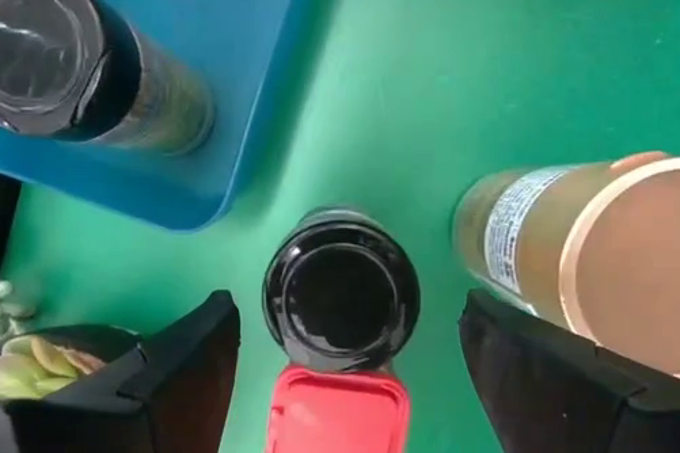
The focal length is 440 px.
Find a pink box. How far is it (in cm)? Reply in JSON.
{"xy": [335, 422], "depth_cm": 15.0}
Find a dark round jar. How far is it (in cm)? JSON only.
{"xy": [342, 290], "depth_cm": 12.2}
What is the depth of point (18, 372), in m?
0.162
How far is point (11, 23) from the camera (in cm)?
11.3
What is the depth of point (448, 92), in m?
0.213
